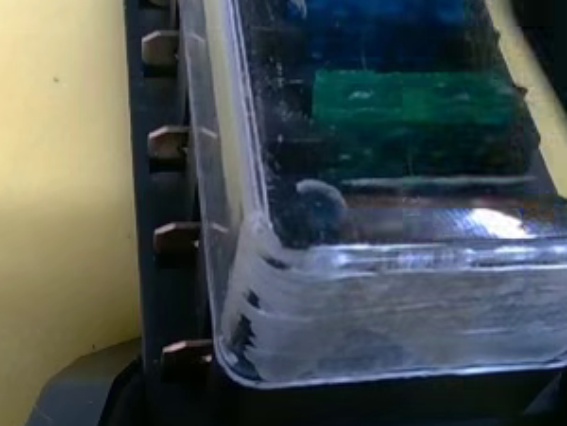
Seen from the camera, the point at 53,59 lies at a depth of 13.1 centimetres.
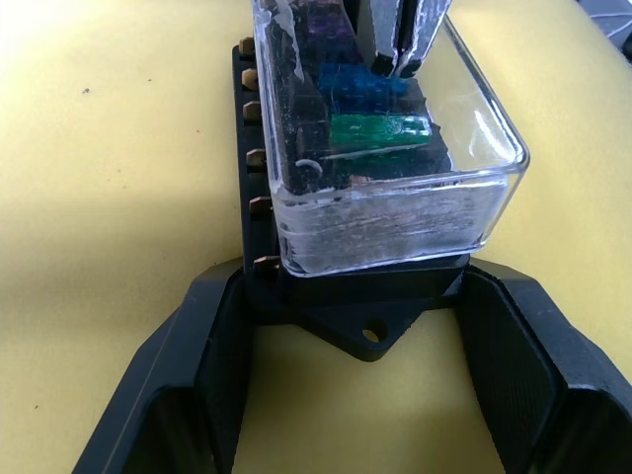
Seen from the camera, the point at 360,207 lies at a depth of 7.4 centimetres.
